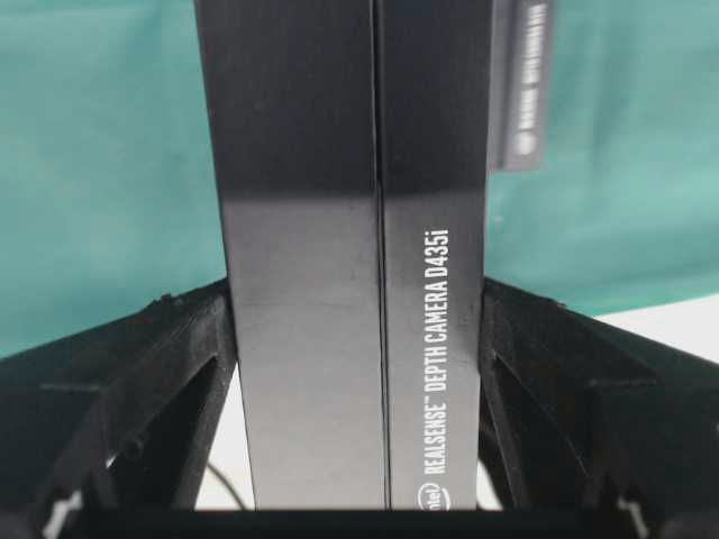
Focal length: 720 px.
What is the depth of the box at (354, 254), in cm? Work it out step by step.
Physical span ≈ 5.3 cm
Opposite edges: (226, 254), (484, 254)
Apparent span = 484 − 226 = 258 px
Depth = focal length × physical span / apparent span = 720 × 5.3 / 258 = 14.8 cm
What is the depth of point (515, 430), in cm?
13.5
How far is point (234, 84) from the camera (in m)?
0.13
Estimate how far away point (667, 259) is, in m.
0.53
